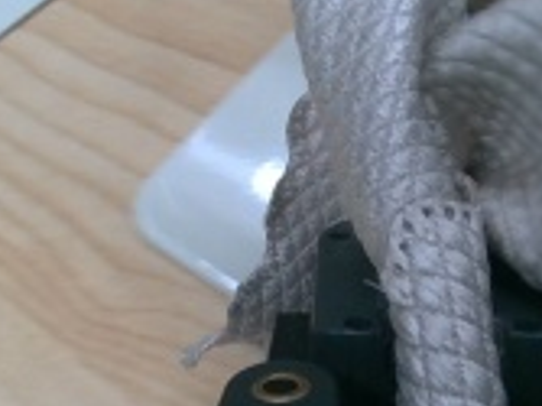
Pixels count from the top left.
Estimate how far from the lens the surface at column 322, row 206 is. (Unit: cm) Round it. ~11 cm
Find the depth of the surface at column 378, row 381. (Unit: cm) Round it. ~8 cm
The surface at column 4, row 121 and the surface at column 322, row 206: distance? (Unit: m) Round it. ~0.09 m
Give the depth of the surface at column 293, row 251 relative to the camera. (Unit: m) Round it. ~0.11 m
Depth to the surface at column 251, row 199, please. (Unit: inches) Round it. ~6 in
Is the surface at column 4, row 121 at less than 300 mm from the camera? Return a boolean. true
